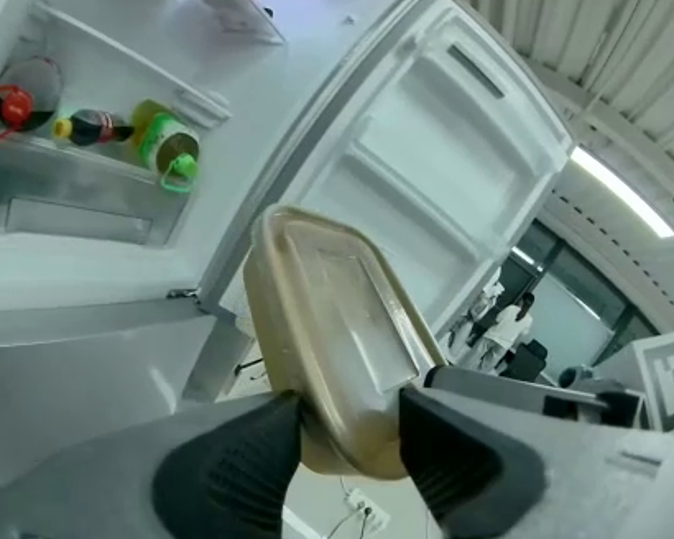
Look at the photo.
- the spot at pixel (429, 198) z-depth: 40.9 cm
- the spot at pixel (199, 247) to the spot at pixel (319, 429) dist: 48.4 cm
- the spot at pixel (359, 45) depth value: 35.8 cm
